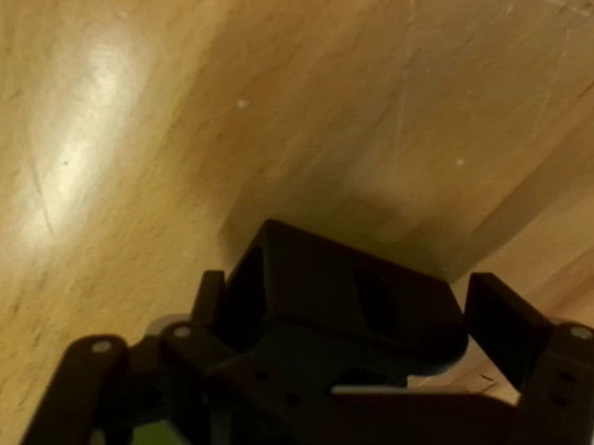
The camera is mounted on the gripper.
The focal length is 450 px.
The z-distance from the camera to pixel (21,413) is 0.220 meters.
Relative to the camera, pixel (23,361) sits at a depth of 0.194 meters.
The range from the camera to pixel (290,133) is 0.136 meters.
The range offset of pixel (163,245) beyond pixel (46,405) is 0.073 meters.
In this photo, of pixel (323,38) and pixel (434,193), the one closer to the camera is pixel (323,38).
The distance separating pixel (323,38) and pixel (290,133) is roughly 0.029 meters.
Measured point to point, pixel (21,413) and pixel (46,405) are 0.173 meters apart.
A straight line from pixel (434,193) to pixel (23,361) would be 0.187 meters long.
